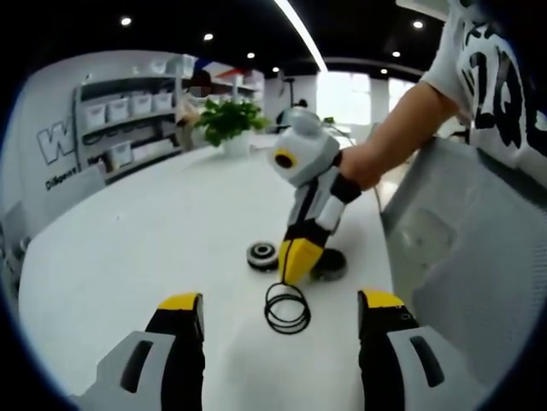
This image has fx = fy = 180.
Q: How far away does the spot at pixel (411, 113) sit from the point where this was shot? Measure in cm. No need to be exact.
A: 19
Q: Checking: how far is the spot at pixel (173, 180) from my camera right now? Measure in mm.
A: 593
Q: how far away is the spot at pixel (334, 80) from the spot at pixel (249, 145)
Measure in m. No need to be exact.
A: 4.49
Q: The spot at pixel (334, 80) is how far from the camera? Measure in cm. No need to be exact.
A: 369
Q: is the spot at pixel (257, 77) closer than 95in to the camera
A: No.
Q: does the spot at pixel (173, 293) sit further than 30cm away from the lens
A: No.
